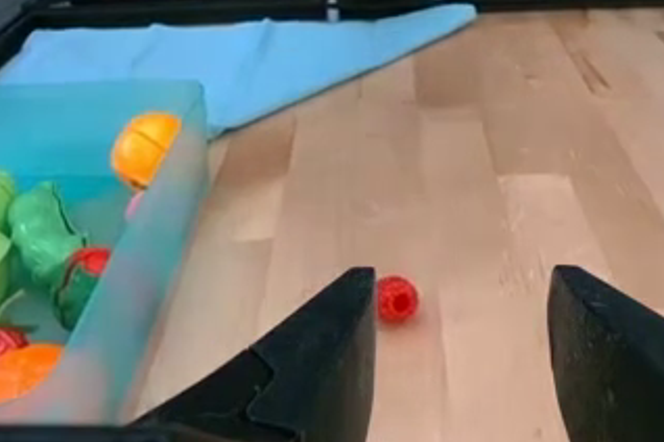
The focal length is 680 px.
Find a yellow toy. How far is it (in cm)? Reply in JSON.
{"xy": [151, 132], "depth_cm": 40.5}
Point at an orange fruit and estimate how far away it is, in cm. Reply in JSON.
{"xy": [15, 372], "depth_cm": 26.6}
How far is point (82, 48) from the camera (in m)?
0.640
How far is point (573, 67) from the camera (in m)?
0.589
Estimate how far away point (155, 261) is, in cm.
33.7
